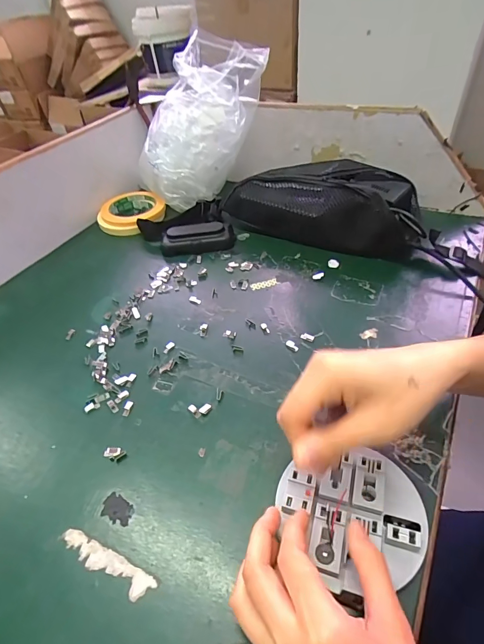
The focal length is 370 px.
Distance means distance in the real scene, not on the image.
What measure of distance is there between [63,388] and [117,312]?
11.5cm

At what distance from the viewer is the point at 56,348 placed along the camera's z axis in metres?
0.432

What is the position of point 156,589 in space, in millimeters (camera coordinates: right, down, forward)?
(-58, 183, 255)

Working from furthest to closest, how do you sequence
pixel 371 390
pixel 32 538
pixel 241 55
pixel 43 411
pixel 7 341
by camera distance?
pixel 241 55, pixel 7 341, pixel 43 411, pixel 32 538, pixel 371 390

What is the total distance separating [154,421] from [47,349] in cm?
17.4

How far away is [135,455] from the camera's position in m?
0.327

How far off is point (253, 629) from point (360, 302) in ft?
1.078

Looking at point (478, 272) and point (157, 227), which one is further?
point (157, 227)

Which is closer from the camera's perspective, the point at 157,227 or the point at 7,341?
the point at 7,341

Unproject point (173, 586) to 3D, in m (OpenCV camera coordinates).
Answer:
(-0.046, 0.181, 0.255)

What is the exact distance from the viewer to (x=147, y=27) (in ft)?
4.539

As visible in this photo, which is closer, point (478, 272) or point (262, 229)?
point (478, 272)

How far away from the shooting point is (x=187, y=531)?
280 millimetres

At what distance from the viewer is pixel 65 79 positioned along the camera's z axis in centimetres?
194.9

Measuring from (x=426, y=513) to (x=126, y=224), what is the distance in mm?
530

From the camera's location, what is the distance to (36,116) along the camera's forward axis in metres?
2.037

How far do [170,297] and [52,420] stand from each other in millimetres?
198

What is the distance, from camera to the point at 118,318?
1.495 ft

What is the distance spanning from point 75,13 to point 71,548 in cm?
229.8

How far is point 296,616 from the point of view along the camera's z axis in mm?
192

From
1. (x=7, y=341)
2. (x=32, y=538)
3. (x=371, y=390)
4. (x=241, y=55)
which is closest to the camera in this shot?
(x=371, y=390)

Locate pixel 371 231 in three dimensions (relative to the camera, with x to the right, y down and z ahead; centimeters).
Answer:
(16.3, -11.5, 47.1)

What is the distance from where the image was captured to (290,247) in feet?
1.757
